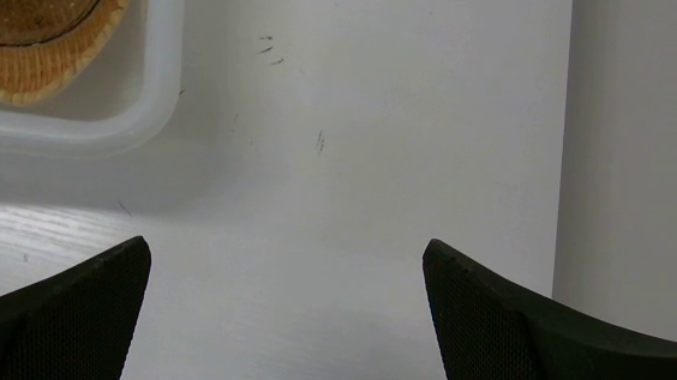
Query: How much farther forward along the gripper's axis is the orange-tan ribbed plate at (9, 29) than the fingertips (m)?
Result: 0.207 metres
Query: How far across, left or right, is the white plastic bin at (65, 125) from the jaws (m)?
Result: 0.111 metres to the left
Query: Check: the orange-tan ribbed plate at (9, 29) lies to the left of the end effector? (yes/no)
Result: yes
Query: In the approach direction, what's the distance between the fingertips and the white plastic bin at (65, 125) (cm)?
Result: 8.8 centimetres
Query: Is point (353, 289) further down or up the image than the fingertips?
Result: down
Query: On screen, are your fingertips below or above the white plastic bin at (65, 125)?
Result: below
